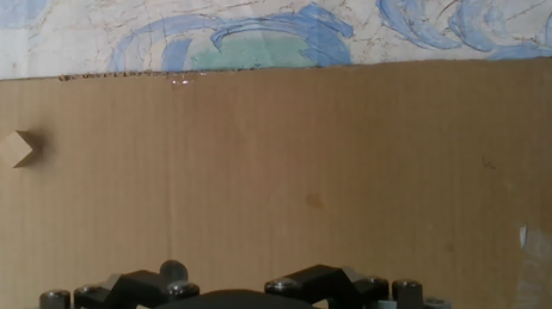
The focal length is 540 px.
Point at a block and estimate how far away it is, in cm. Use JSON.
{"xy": [16, 147], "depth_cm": 39.5}
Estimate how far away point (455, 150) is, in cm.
42.1
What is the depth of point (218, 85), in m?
0.42
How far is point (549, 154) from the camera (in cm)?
42.2
